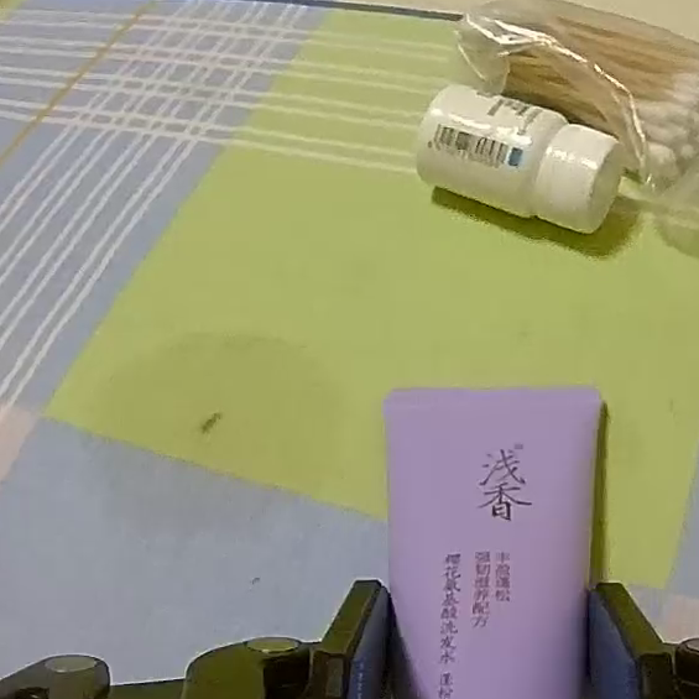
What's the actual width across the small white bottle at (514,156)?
1.1 in
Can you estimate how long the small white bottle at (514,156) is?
2.0 in
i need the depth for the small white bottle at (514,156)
8.5 in
